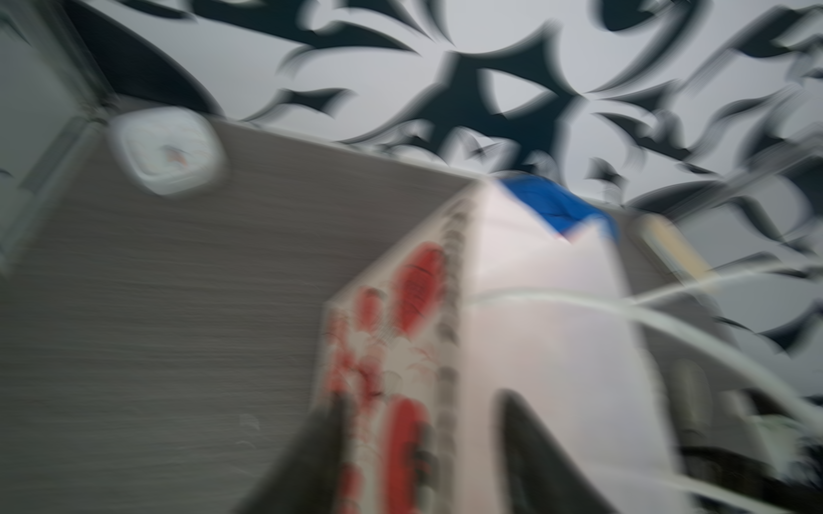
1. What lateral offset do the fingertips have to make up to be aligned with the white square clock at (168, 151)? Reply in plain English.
In the left-right direction, the white square clock at (168, 151) is displaced from the claw by 30.3 centimeters to the left.
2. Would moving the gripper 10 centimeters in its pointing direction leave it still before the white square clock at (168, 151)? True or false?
true
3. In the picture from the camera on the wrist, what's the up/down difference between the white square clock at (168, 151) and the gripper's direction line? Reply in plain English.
In gripper coordinates, the vertical delta from the gripper's pointing axis to the white square clock at (168, 151) is 2.7 centimeters up.
